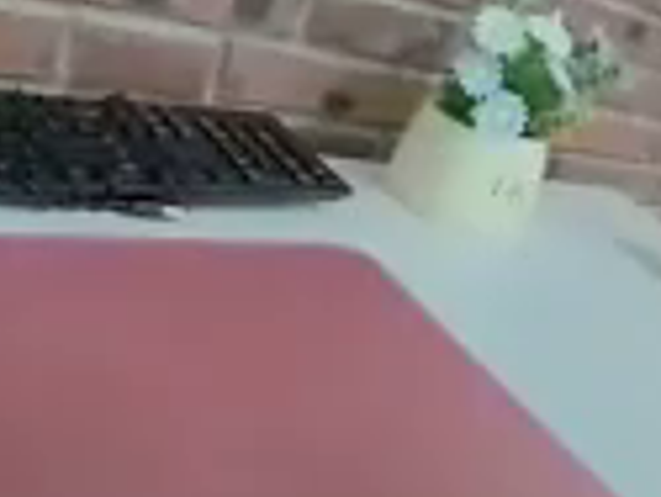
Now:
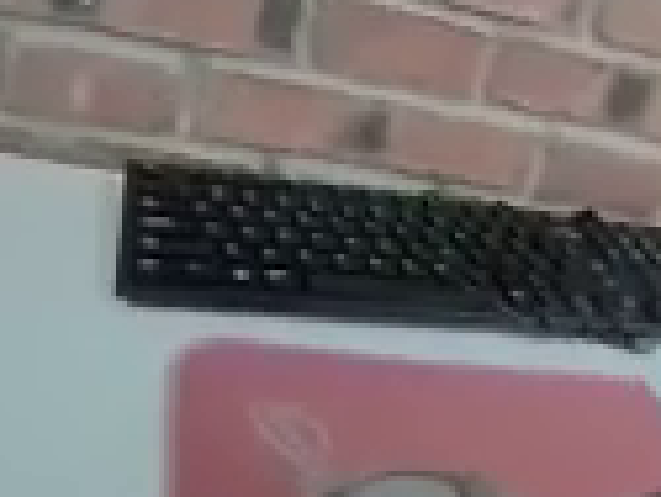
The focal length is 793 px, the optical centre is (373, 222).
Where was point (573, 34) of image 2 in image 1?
out of view
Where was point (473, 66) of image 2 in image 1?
out of view
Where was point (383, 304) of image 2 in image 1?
out of view
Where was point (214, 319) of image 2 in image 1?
out of view
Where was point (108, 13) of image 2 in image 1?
out of view
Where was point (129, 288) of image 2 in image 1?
out of view
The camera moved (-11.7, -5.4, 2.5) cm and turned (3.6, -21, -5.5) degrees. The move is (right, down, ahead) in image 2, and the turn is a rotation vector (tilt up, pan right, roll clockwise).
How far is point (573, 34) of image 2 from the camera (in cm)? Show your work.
Same point in image 1: out of view, so can't triangulate
Depth by eye ≈ 51.2 cm
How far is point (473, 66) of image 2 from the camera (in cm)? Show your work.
Same point in image 1: out of view, so can't triangulate
Depth by eye ≈ 50.8 cm
